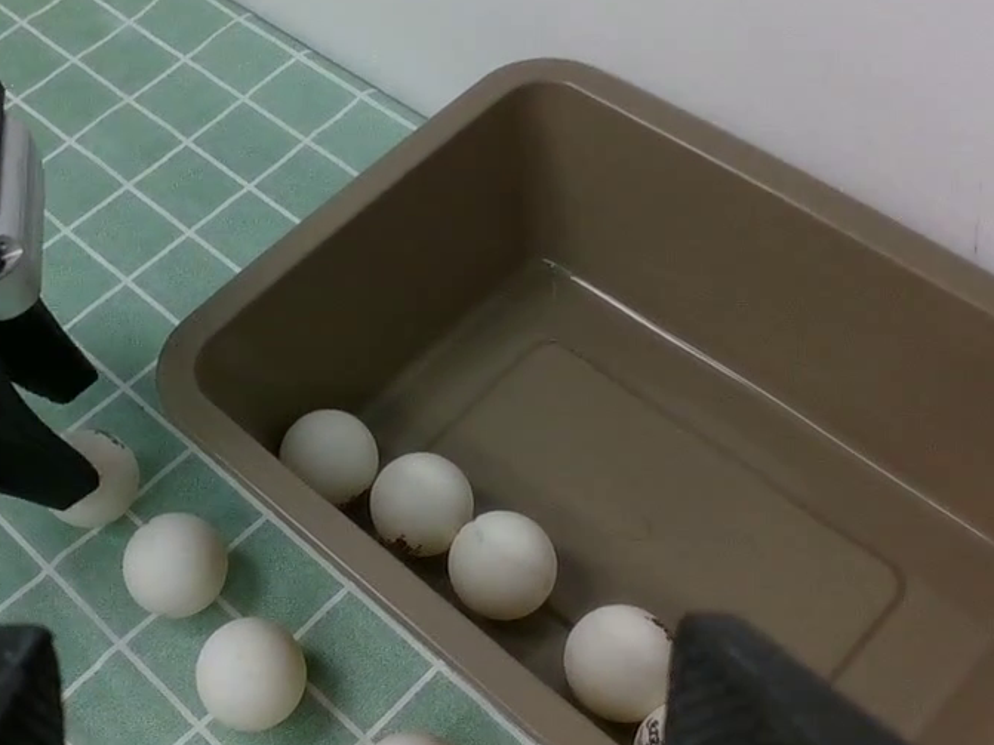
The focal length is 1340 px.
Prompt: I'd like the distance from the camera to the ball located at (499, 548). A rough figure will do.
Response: 50 cm

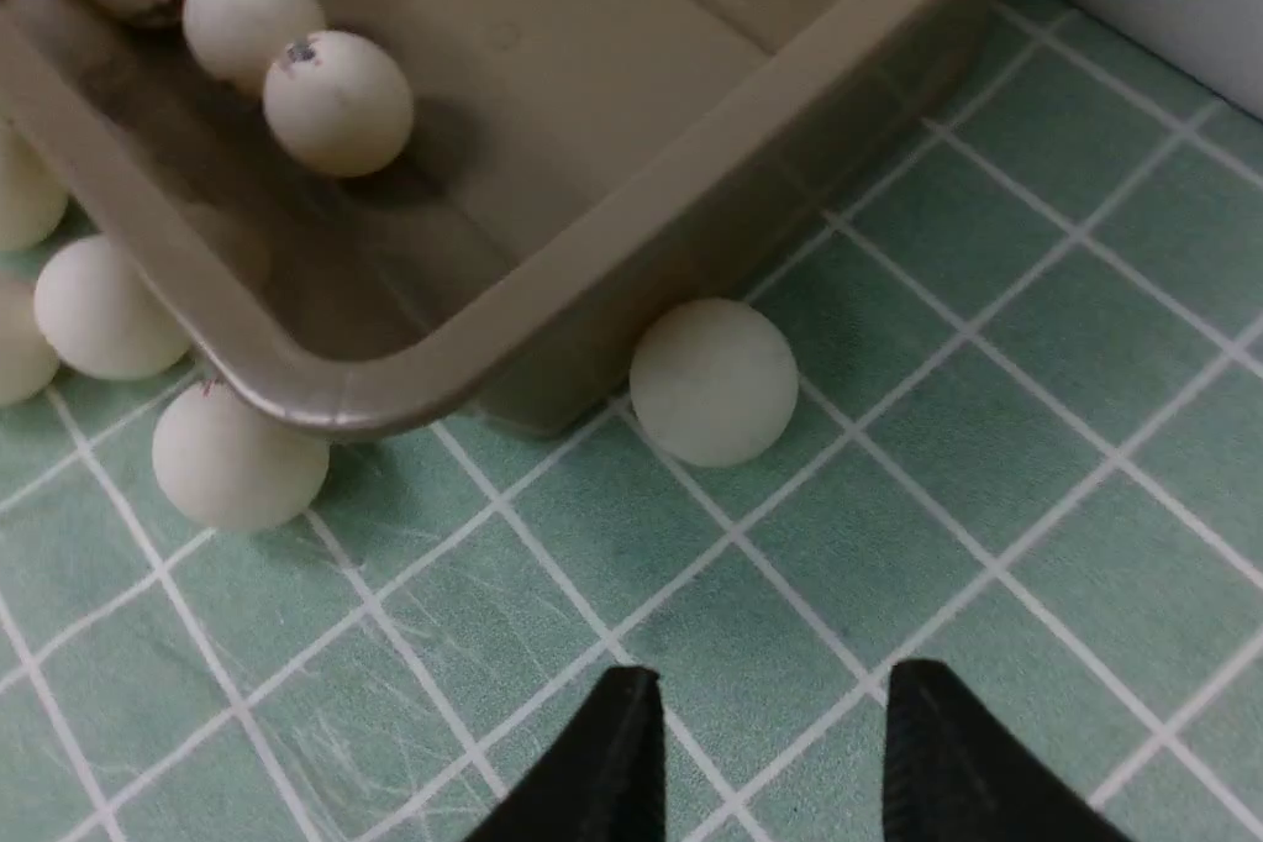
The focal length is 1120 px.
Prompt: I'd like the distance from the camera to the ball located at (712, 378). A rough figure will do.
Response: 26 cm

